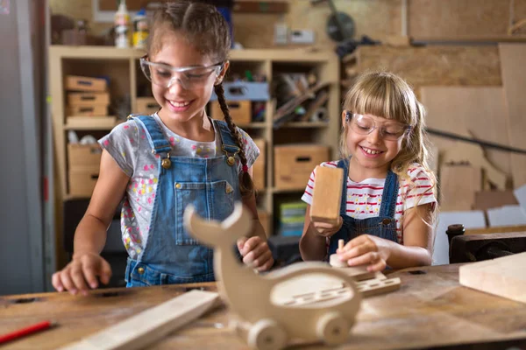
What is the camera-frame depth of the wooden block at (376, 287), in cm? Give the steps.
Edge pixels: (359, 290), (401, 282)
Actual size across the line of sight ≈ 9.0 cm
Apparent size = √((401 - 359)² + (290 - 282)²) = 43 px
Focal length ≈ 510 px
Distance = focal length × actual size / apparent size = 510 × 9.0 / 43 = 106.7 cm
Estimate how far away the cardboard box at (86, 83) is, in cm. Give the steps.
Edge pixels: (64, 82), (108, 85)
Actual size across the line of sight ≈ 31.8 cm
Apparent size = √((108 - 64)² + (85 - 82)²) = 44 px
Distance = focal length × actual size / apparent size = 510 × 31.8 / 44 = 368.6 cm
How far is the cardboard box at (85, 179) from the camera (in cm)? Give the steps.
Edge pixels: (83, 166), (83, 197)
Actual size across the line of sight ≈ 21.7 cm
Apparent size = 197 - 166 = 31 px
Distance = focal length × actual size / apparent size = 510 × 21.7 / 31 = 357.0 cm
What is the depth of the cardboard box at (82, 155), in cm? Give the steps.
Edge pixels: (67, 155), (100, 155)
Actual size across the line of sight ≈ 23.7 cm
Apparent size = 100 - 67 = 33 px
Distance = focal length × actual size / apparent size = 510 × 23.7 / 33 = 366.3 cm
